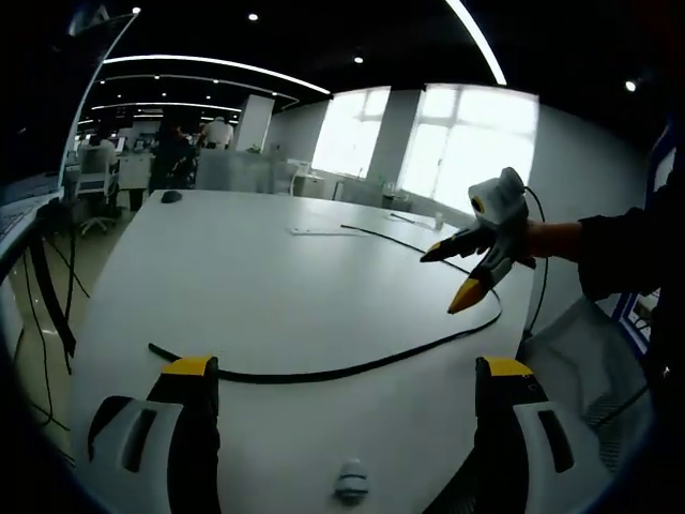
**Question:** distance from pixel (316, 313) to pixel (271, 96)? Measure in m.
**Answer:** approx. 6.85 meters

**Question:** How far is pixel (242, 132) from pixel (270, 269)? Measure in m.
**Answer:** approx. 6.32 meters

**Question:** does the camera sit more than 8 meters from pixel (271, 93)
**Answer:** no

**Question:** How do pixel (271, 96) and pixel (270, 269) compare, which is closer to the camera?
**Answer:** pixel (270, 269)

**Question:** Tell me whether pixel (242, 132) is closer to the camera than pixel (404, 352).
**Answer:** no

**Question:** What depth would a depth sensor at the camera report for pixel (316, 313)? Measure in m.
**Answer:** approx. 0.31 meters

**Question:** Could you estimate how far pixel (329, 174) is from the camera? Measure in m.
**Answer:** approx. 3.99 meters

